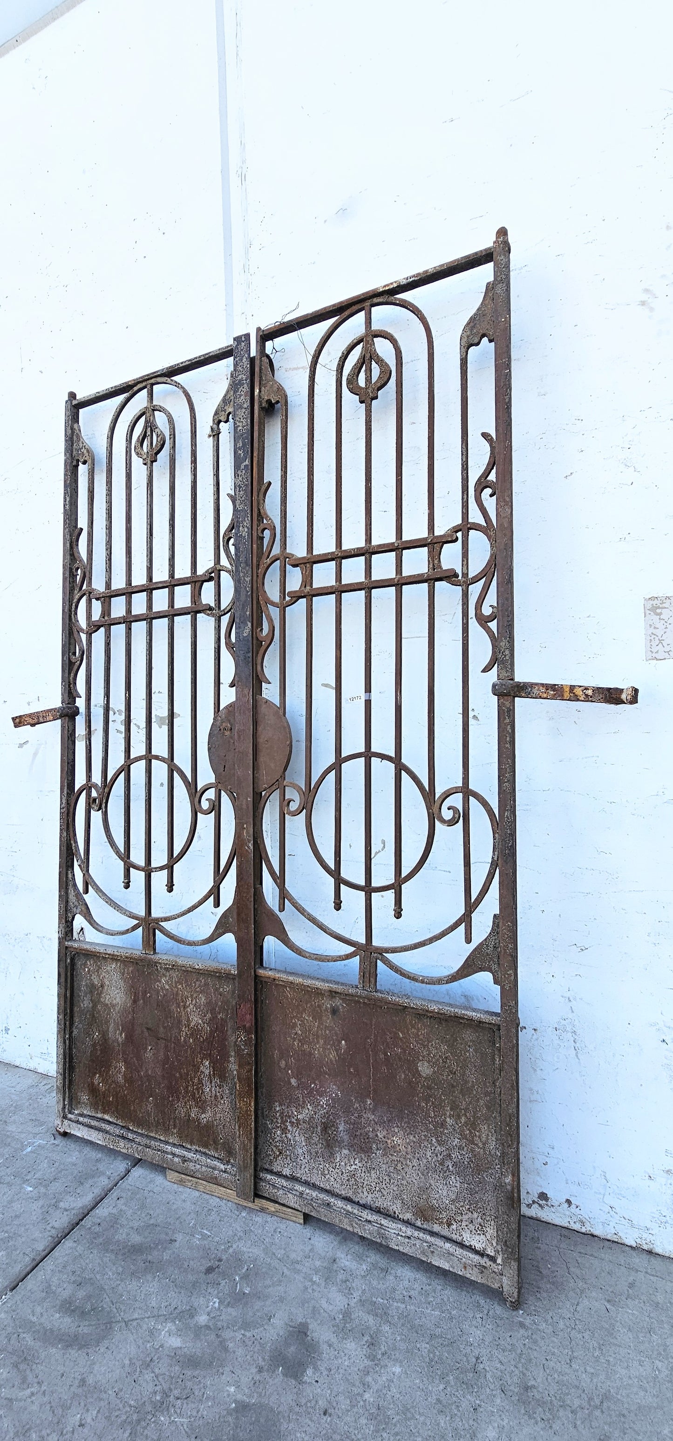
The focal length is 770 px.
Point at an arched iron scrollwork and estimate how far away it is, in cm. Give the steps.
Pixel: (309, 591)
Opposite edges: (372, 303), (372, 983)
Apparent size = 983 - 303 = 680 px
Actual size: about 164.6 cm
Depth = focal length * actual size / apparent size = 770 * 164.6 / 680 = 186.4 cm
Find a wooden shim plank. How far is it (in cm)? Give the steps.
Pixel: (236, 1199)
Opposite edges: (166, 1175), (303, 1220)
Apparent size = sqrt((303 - 166)^2 + (1220 - 1175)^2) = 144 px
Actual size: about 35.1 cm
Depth = focal length * actual size / apparent size = 770 * 35.1 / 144 = 187.7 cm
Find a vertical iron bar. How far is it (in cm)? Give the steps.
Pixel: (507, 784)
Opposite edges: (500, 229), (515, 1303)
Apparent size = sqrt((515 - 500)^2 + (1303 - 229)^2) = 1074 px
Actual size: about 232.0 cm
Depth = focal length * actual size / apparent size = 770 * 232.0 / 1074 = 166.3 cm
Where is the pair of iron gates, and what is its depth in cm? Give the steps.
Pixel: (302, 770)
Opposite edges: (294, 323), (309, 1209)
Apparent size = sqrt((309 - 294)^2 + (1209 - 323)^2) = 886 px
Actual size: about 228.8 cm
Depth = focal length * actual size / apparent size = 770 * 228.8 / 886 = 198.8 cm
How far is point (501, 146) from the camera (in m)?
1.88
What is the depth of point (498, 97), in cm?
187.1
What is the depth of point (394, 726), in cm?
192.0
